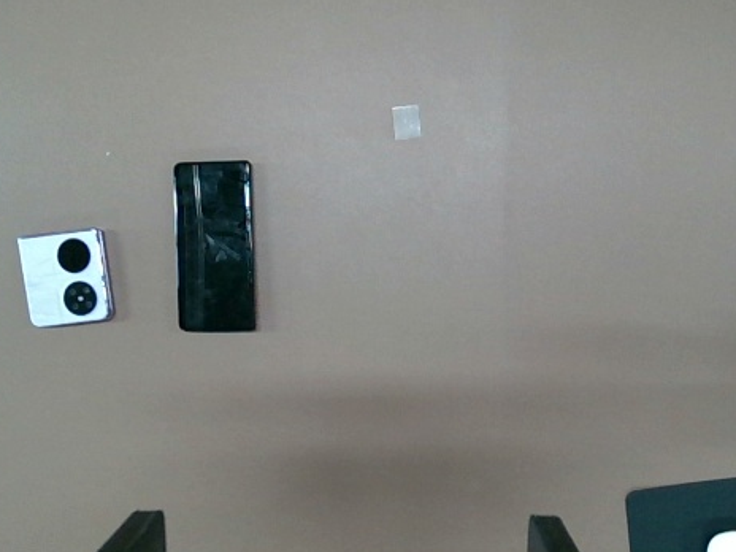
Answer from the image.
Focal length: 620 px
1. Depth of the spot at (411,43) from the viewer, in cm? Round it. Digits only.
56
2. What distance is the spot at (186,24) from the camera at, in cm? Round it. Digits only.
57
3. Please report the distance between the lens and the spot at (189,308). [cm] Round it. Digits only.
58
4. Depth estimate for the spot at (119,65), please. [cm] Round it. Digits only.
58
5. The spot at (119,65) to the spot at (698,62), how far, in cm? Round it. Digits only.
53
6. i need the depth for the spot at (135,64)
[cm] Round it. Digits only.
58
